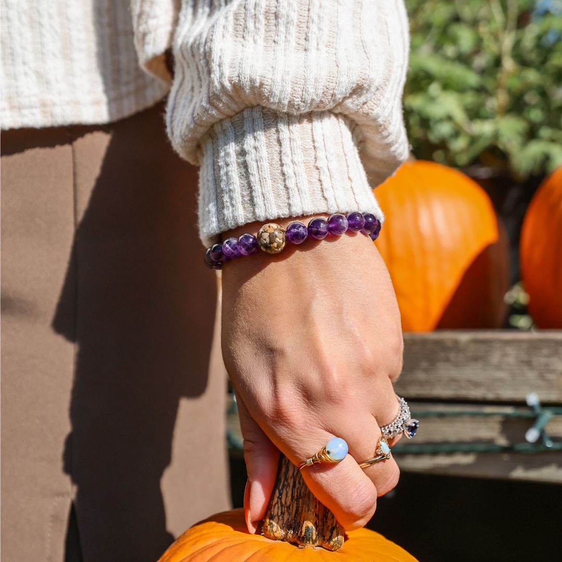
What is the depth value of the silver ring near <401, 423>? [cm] Roughly 37.3 cm from the viewpoint.
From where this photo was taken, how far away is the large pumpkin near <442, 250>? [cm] 83.1 cm or so.
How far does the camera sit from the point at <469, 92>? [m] Its depth is about 1.187 m.
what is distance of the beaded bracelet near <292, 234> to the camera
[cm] Somewhere near 36.0 cm.
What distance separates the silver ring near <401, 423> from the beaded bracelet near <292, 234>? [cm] Around 9.4 cm.
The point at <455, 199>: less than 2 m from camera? yes
